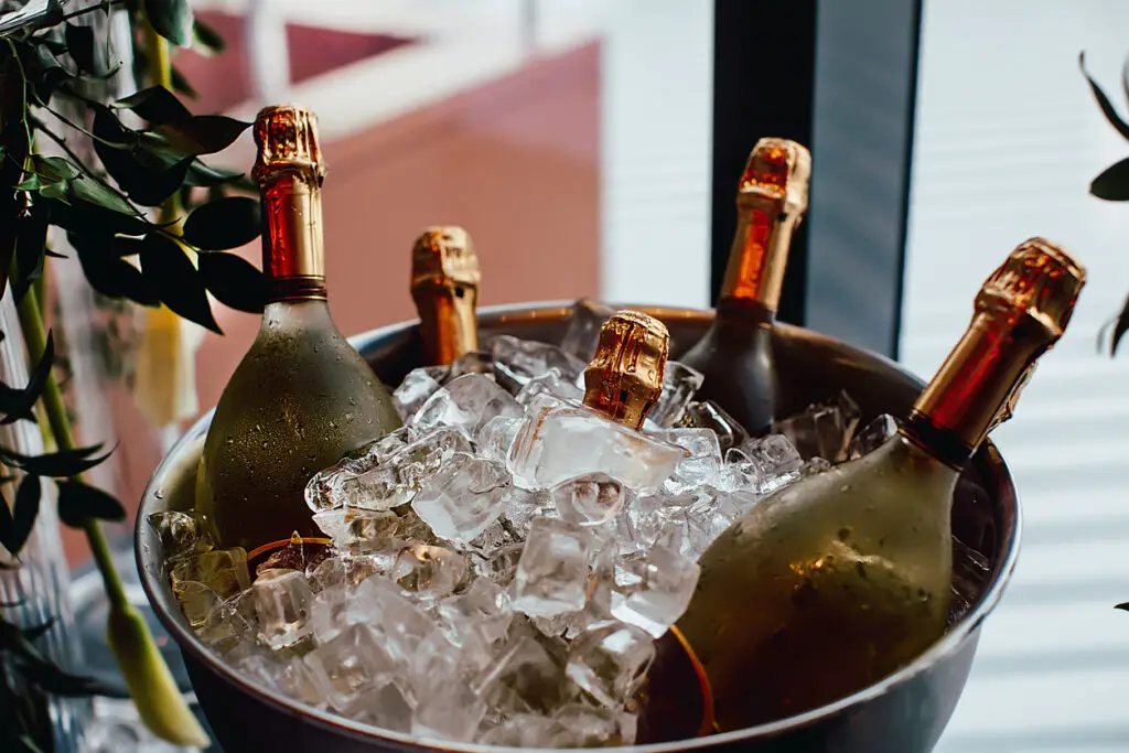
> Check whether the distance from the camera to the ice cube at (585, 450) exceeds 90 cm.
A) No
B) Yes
A) No
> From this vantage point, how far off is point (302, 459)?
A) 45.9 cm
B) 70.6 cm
B) 70.6 cm
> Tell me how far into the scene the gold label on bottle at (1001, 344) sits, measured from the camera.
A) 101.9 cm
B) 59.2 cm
B) 59.2 cm
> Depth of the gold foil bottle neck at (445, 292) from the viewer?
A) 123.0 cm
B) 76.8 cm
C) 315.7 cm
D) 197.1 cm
B) 76.8 cm
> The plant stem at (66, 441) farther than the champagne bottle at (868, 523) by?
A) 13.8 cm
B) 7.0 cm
A) 13.8 cm
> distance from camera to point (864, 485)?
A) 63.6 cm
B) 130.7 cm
A) 63.6 cm
